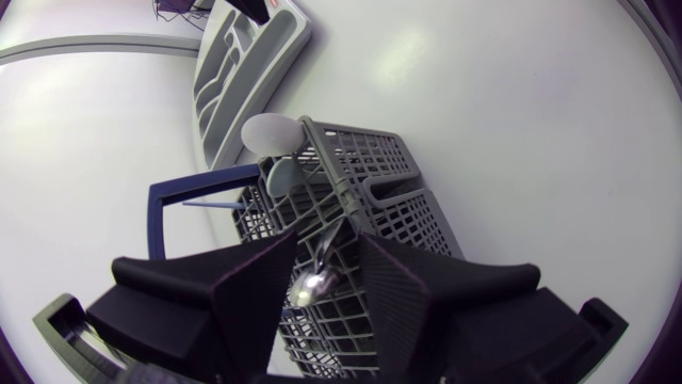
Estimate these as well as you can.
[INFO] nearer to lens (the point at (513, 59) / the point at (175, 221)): The point at (513, 59).
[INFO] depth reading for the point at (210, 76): 524 mm.
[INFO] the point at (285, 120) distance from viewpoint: 136 mm.
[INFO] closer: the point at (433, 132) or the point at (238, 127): The point at (433, 132).
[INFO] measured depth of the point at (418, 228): 160 mm.
